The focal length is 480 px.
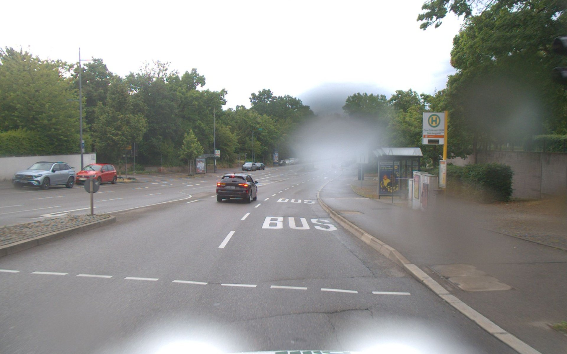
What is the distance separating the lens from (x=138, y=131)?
42861mm

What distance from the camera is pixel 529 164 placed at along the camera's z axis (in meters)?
24.8

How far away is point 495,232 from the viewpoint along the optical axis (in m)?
11.3

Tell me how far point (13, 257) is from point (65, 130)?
123ft

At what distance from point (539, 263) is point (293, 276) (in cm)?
395

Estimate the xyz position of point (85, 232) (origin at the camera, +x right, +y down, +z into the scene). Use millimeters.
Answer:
(-4699, 1287, 11062)

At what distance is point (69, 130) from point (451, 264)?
40.7 m

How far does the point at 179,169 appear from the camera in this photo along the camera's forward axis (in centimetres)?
7467

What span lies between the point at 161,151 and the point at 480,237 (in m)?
63.2

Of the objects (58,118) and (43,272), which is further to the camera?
(58,118)

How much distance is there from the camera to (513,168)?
2686 centimetres

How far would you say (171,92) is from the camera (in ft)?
240

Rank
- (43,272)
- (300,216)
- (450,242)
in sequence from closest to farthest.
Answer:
(43,272), (450,242), (300,216)

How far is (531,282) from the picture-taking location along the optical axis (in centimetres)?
655

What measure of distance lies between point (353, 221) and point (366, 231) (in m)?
2.53

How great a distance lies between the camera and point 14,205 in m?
18.2

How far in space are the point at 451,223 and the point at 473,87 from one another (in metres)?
11.7

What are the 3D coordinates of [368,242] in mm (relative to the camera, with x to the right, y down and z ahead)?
(1816, 1486, 10803)

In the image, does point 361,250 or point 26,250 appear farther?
point 361,250

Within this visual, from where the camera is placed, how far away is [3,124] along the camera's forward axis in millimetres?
39774

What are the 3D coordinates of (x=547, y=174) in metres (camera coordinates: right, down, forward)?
(12.54, 0.04, 23.05)

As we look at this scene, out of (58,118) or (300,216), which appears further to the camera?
(58,118)

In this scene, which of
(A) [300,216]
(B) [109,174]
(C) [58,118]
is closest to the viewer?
(A) [300,216]
